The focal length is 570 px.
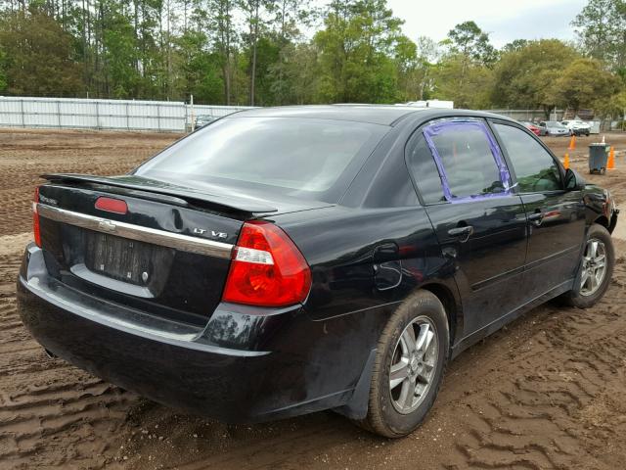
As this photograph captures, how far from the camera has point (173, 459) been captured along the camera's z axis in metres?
2.68

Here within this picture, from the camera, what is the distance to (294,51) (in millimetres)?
68875

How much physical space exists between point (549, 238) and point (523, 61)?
7376 cm

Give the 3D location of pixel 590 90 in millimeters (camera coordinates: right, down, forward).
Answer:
(29404, -15299, 60344)

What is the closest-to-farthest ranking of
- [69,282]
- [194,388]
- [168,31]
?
[194,388] < [69,282] < [168,31]

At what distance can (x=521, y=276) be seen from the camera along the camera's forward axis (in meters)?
3.75

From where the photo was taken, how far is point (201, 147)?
11.3 ft

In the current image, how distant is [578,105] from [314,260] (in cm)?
6838

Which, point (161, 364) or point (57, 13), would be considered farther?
point (57, 13)

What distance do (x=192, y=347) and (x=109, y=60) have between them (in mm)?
71761

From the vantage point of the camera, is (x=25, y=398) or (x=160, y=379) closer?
(x=160, y=379)

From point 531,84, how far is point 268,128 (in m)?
71.4

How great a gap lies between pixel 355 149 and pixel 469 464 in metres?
1.66

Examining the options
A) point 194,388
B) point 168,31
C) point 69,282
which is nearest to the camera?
point 194,388

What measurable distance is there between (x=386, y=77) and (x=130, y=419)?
61.1 m

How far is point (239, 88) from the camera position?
75375 millimetres

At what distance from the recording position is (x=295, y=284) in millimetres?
2258

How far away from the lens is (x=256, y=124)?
11.5 ft

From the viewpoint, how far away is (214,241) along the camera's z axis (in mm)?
2264

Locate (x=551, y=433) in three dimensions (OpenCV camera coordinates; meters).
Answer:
(1.27, 1.05, 3.03)

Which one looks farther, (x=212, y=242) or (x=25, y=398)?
(x=25, y=398)

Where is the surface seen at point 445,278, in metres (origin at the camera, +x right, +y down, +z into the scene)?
(0.69, 0.23, 2.97)

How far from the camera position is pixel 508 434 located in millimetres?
3008
